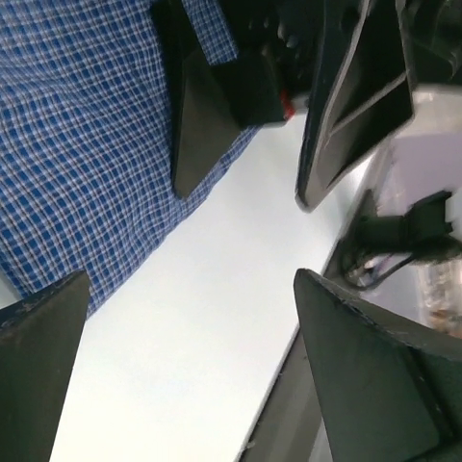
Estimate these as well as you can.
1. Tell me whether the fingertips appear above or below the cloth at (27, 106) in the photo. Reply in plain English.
The fingertips appear below the cloth at (27, 106) in the photo.
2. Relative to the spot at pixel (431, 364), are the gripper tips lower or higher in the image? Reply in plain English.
The gripper tips are higher in the image.
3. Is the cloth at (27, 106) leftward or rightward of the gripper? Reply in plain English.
Left, judging by the image.
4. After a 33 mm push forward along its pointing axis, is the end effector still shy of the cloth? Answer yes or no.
yes
